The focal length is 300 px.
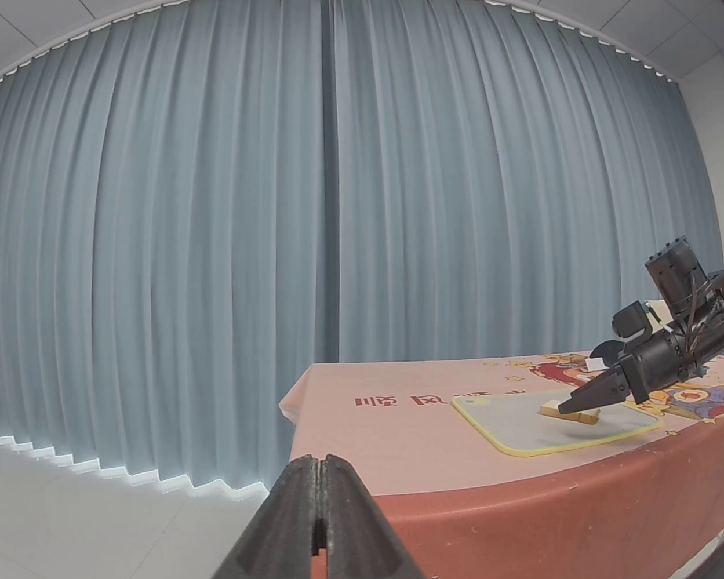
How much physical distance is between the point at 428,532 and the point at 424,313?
1.170 m

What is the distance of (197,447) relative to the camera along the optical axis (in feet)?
3.783

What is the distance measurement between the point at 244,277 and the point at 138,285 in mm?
521

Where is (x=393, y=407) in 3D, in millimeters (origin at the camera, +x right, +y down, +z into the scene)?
(50, 174, 434)

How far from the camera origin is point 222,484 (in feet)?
3.909

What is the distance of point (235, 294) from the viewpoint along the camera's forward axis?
4.016 ft

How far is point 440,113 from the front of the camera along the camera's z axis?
1399 mm

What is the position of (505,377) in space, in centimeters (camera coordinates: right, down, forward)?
(30.2, 17.7, 59.8)

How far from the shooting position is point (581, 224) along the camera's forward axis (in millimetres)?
1455

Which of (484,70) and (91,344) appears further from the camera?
(484,70)

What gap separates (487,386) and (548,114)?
171.7 cm

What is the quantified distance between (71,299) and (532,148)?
97.89 inches

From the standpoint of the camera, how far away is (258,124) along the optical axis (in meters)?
1.273

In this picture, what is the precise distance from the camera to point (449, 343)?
1.331m

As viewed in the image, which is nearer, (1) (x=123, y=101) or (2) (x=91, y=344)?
(2) (x=91, y=344)

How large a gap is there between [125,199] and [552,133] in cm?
225.5

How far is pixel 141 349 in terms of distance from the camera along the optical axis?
1144 millimetres

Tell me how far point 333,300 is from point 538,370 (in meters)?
0.819

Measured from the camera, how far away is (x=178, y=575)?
24.36 inches

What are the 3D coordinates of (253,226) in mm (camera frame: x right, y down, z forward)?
(-461, -279, 1243)
